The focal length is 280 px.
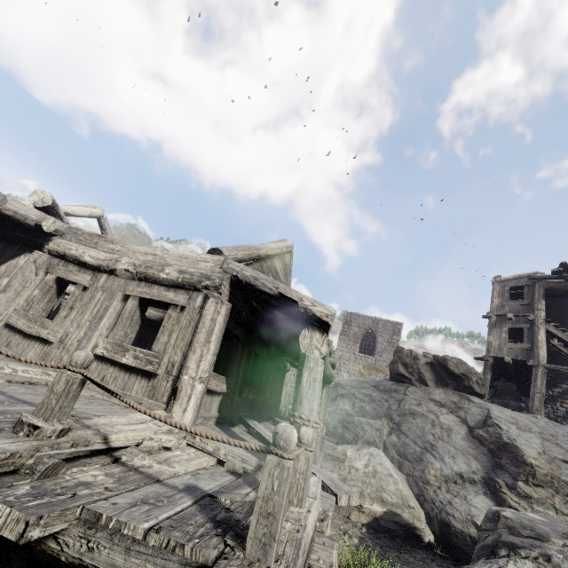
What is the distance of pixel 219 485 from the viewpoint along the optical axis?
3.20 metres

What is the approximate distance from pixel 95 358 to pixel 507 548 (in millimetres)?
8094

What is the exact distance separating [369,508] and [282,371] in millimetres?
5909

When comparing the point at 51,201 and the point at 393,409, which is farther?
the point at 393,409

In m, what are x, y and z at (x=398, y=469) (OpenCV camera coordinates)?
(4.60, 7.50, 11.46)

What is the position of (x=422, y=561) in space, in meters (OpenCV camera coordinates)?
(4.00, 7.99, 8.18)

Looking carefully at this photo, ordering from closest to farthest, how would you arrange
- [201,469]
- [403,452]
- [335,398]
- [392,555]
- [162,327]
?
1. [201,469]
2. [162,327]
3. [392,555]
4. [403,452]
5. [335,398]

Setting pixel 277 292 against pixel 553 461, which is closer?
pixel 277 292

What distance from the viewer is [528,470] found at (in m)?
9.22

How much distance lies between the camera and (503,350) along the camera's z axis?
659 inches

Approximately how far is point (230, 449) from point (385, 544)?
7884mm

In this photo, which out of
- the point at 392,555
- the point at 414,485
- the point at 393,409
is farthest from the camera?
the point at 393,409

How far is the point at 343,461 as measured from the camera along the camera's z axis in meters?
7.78

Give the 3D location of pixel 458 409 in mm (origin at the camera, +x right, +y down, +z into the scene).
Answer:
(7493, 5396, 12203)

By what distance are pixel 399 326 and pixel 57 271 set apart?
29305 millimetres

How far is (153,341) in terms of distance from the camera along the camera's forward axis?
15273mm

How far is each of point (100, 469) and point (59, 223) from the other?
648 cm

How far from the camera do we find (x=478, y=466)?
1020cm

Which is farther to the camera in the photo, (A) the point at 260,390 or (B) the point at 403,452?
(B) the point at 403,452

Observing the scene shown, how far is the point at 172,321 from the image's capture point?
5211 millimetres

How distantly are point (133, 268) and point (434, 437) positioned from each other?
12.8 meters

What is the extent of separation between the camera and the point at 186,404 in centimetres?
447

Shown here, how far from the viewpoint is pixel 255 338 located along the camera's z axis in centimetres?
824
